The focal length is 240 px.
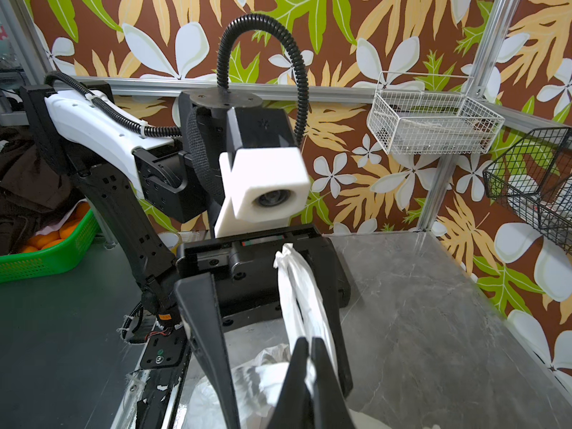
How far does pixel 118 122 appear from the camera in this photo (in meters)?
0.304

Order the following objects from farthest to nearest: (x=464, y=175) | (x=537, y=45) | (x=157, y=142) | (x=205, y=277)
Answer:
(x=464, y=175) > (x=537, y=45) > (x=157, y=142) > (x=205, y=277)

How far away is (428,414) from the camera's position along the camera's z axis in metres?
0.400

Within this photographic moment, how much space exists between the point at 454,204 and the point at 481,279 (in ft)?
0.722

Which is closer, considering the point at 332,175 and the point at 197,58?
the point at 197,58

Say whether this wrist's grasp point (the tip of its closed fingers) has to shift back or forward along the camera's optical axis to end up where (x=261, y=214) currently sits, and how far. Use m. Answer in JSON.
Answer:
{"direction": "forward", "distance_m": 0.036}

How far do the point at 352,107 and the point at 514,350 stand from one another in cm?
64.9

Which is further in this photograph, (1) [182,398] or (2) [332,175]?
(2) [332,175]

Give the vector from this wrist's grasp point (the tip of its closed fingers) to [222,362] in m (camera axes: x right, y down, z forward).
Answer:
(-0.041, 0.019, 0.030)

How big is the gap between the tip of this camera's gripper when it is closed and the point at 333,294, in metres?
0.066

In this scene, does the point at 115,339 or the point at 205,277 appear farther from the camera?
the point at 115,339

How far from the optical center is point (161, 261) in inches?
18.44

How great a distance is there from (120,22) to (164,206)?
1.587 ft

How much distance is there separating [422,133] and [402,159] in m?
0.215

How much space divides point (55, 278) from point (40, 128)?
49.3 centimetres

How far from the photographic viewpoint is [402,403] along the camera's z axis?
1.368ft

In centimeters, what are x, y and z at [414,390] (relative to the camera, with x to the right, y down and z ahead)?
(24.3, 30.7, 43.2)

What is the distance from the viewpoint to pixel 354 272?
668 mm

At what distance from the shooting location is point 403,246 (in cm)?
74.8

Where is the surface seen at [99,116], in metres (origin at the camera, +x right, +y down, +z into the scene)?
(-0.220, -0.110, 0.308)

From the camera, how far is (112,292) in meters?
0.629

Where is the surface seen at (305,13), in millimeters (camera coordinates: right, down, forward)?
(46, -409, 521)

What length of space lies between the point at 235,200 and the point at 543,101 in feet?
2.261

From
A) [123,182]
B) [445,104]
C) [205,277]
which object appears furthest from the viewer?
[445,104]

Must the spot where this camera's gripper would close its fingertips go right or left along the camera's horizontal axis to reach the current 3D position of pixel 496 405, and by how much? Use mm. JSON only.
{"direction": "right", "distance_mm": 375}

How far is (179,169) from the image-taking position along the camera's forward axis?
25.7 cm

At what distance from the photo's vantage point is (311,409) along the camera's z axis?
67mm
